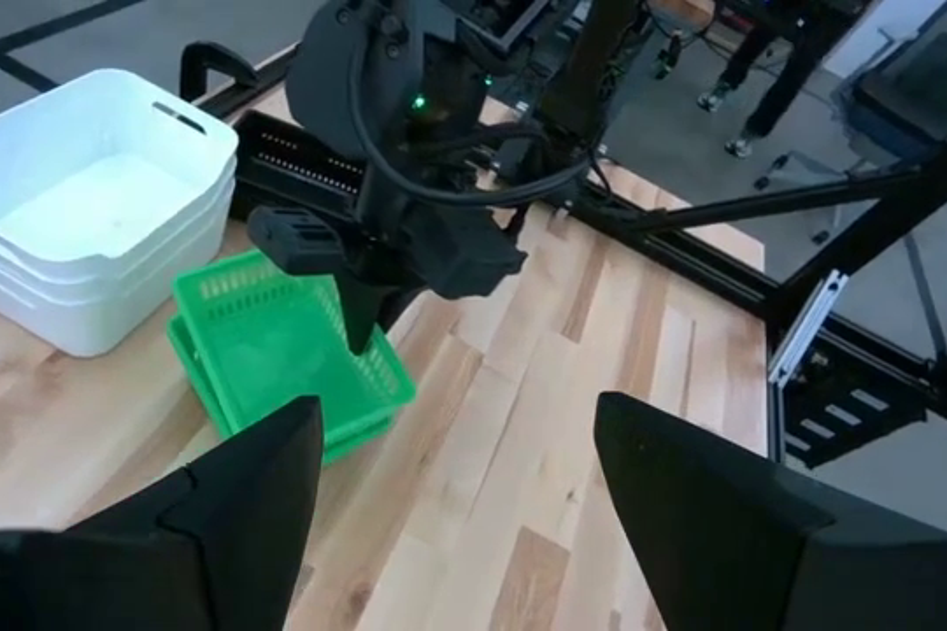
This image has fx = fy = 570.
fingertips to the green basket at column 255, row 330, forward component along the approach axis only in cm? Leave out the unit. 35.0
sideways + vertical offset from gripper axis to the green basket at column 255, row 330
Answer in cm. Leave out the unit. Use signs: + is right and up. (-13.9, -11.5)
